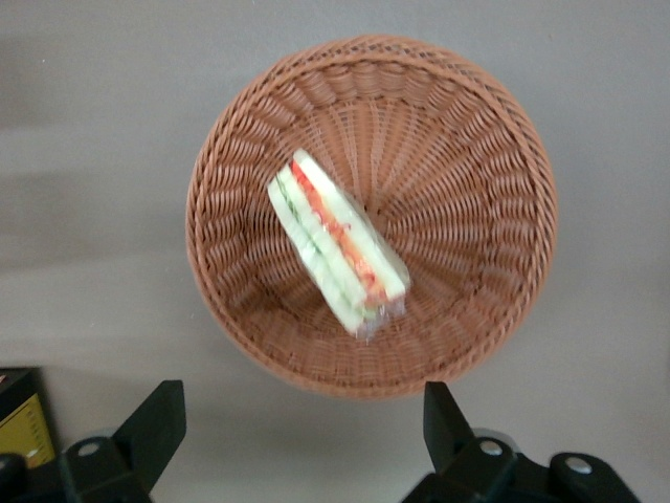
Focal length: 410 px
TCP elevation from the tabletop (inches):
8.9
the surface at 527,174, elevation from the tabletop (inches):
2.1
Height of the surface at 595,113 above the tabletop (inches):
0.0
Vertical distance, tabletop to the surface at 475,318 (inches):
1.5
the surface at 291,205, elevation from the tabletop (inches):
2.3
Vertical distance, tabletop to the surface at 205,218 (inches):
2.0
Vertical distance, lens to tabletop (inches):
14.5
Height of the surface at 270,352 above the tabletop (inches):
1.9
